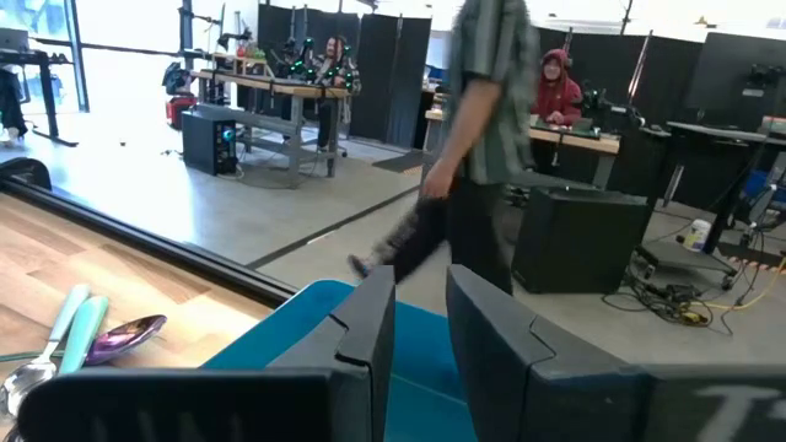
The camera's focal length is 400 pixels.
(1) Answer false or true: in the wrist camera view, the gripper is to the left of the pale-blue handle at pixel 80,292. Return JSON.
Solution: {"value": "false"}
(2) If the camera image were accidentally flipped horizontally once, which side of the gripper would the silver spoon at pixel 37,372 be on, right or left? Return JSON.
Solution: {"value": "right"}
